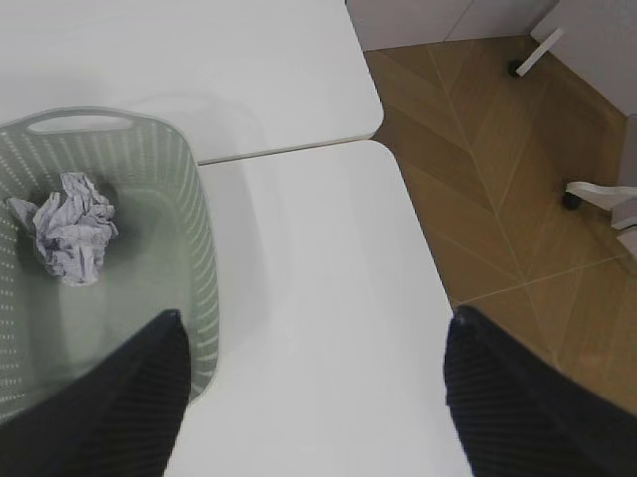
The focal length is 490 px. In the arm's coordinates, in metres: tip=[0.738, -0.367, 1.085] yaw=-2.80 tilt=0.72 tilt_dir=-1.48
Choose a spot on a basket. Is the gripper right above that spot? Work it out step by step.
Basket: at (200, 229)
Spot straight below the gripper: (231, 344)
Offset right in the picture ≈ -0.030 m
Offset up in the picture ≈ 0.086 m
Picture right, in the arm's axes = (cos(yaw), sin(yaw)) = (cos(-2.80), sin(-2.80)) = (-0.942, -0.335)
Picture up, in the arm's axes = (-sin(yaw), cos(yaw)) = (0.335, -0.942)
Move = offset right × picture right + offset up × picture up = -0.030 × (-0.942, -0.335) + 0.086 × (0.335, -0.942) = (0.057, -0.071) m
Target = tip + move = (0.738, -0.367) + (0.057, -0.071) = (0.795, -0.438) m
Length of the move = √(0.057² + (-0.071)²) = 0.091 m
Lined up (within 0.02 m)? 0.091 ≥ 0.02, so no
